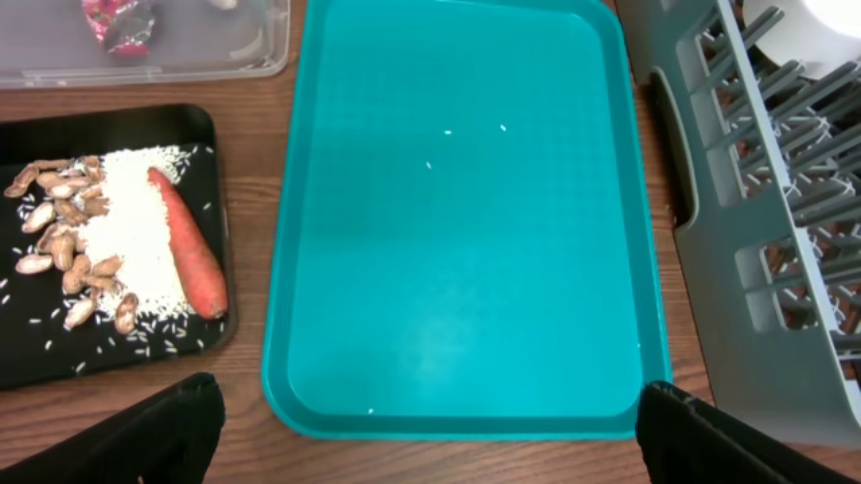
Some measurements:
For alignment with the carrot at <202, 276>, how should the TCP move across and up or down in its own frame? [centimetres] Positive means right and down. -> -15.8, 8.0
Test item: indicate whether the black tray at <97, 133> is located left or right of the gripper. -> left
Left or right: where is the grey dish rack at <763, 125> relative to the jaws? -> right
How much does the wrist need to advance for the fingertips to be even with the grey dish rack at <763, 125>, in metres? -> 0.238
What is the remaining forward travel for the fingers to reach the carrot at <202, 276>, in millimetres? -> 188
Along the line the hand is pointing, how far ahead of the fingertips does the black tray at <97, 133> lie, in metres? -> 0.257
